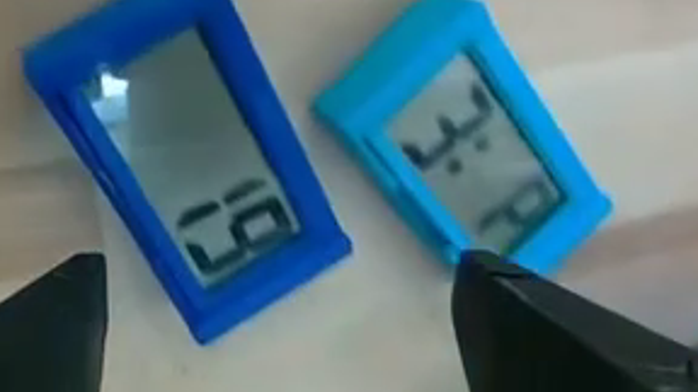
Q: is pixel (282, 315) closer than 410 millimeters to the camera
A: yes
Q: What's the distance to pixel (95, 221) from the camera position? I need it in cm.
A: Depth: 14.4 centimeters.
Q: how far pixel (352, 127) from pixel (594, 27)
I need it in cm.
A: I get 6.6 centimeters.
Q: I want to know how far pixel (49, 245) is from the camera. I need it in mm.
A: 142 millimeters.
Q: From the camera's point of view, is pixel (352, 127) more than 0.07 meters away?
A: yes
